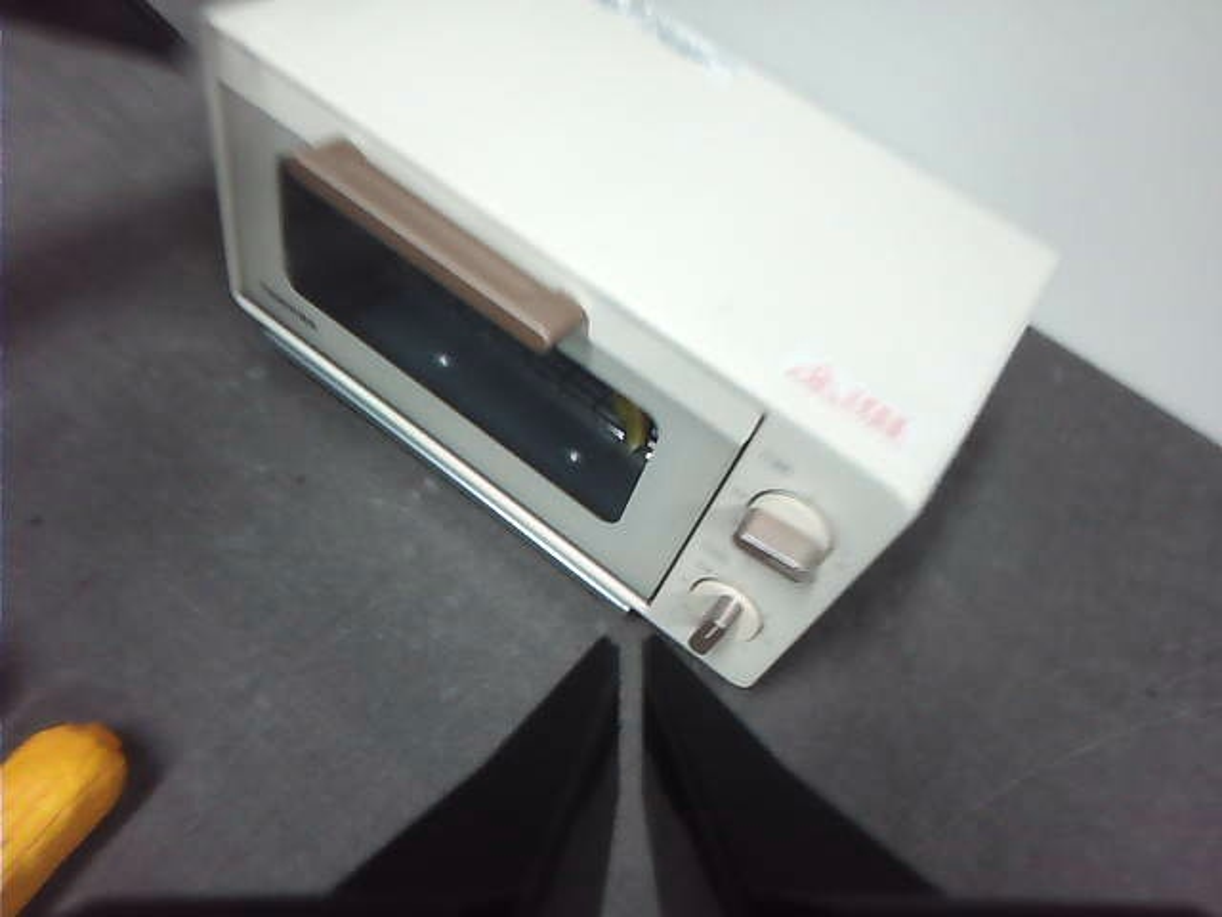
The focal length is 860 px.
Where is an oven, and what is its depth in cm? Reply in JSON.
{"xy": [629, 230], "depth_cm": 34.6}
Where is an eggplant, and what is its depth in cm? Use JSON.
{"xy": [625, 430], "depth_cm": 37.3}
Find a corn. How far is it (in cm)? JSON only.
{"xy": [46, 801], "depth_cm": 31.9}
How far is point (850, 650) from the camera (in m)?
0.50
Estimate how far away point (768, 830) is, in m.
0.07
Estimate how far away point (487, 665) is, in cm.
43.7
